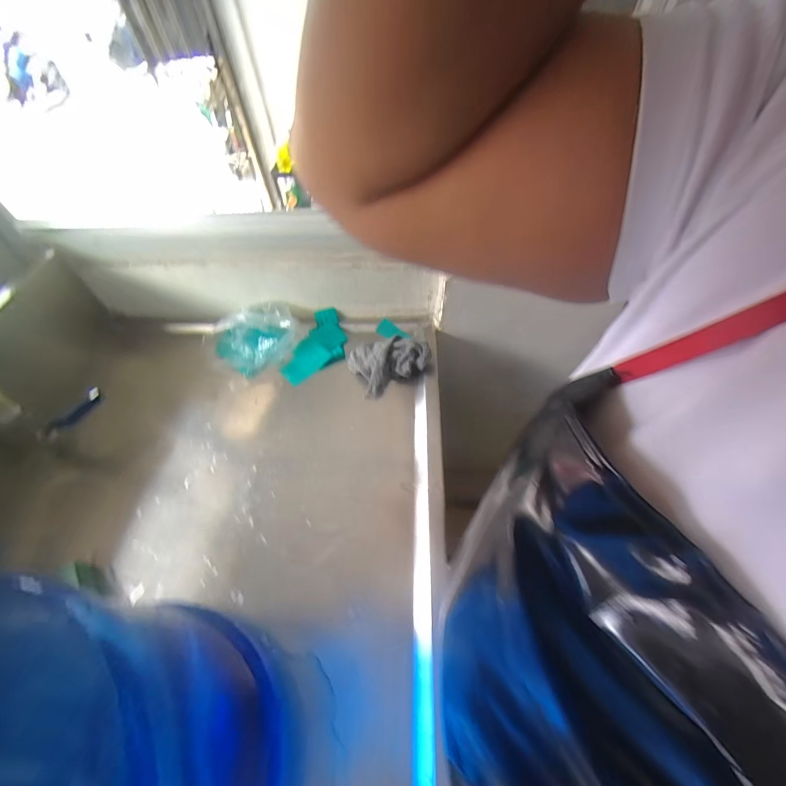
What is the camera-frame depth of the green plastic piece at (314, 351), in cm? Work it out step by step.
Edge pixels: (337, 311), (292, 385)
Actual size across the view ≈ 14.9 cm
Apparent size = √((337 - 292)² + (385 - 311)²) = 87 px
Focal length ≈ 350 px
Distance = focal length × actual size / apparent size = 350 × 14.9 / 87 = 59.9 cm
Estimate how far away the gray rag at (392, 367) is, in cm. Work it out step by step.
Edge pixels: (355, 377), (426, 343)
Actual size across the view ≈ 12.8 cm
Apparent size = √((426 - 355)² + (377 - 343)²) = 79 px
Distance = focal length × actual size / apparent size = 350 × 12.8 / 79 = 56.7 cm
